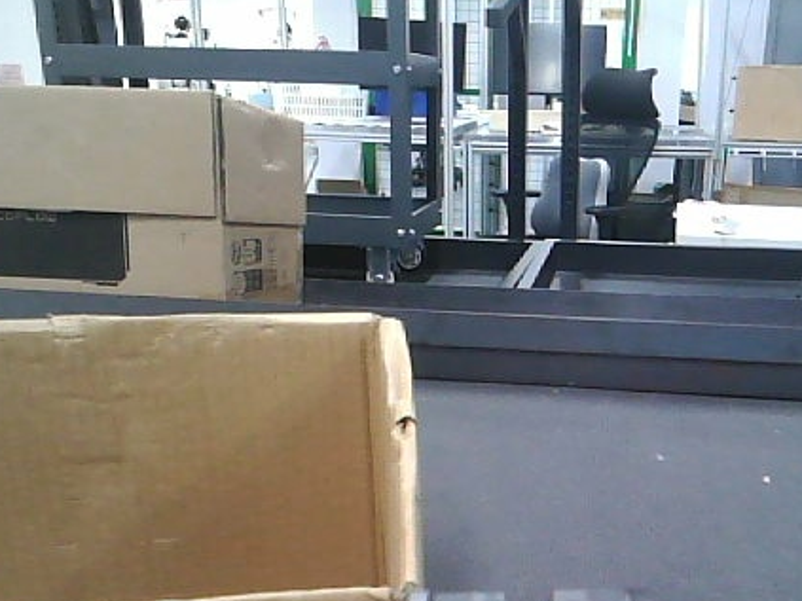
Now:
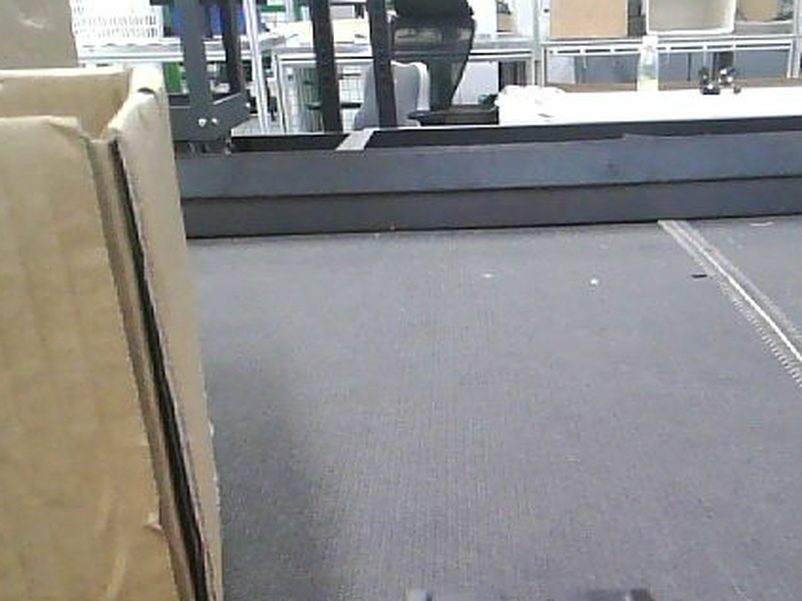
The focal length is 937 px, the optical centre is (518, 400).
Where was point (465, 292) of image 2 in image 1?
[638, 478]
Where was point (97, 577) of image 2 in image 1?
out of view
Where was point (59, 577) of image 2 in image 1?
out of view
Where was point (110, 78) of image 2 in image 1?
[360, 326]
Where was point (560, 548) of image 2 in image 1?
out of view
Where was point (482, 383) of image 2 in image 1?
out of view
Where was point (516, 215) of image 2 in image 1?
[691, 382]
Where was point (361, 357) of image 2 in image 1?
[537, 550]
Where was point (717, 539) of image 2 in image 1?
out of view
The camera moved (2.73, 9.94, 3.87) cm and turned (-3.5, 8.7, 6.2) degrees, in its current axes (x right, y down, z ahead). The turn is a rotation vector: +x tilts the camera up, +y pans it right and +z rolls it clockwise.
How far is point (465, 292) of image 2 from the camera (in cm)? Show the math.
In image 1: (638, 478)
Lens distortion: small
With the camera's turn undone = (638, 478) rotated by (3.5, -8.7, -6.2) degrees = (500, 415)
Parallax in y = 415 − 292 = 123 px
Pixels from centre = 415 − 400 = 15 px
Depth = (focal length × move down − pixels from centre × move ahead) ÷ parallax = (937 × 9.94 − 15 × 3.87) ÷ 123 = (9313.78 − 58.05) ÷ 123 = 9255.73 ÷ 123 = 75.2 cm
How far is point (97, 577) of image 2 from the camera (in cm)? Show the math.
In image 1: out of view, so can't triangulate
Depth ≈ 23.8 cm
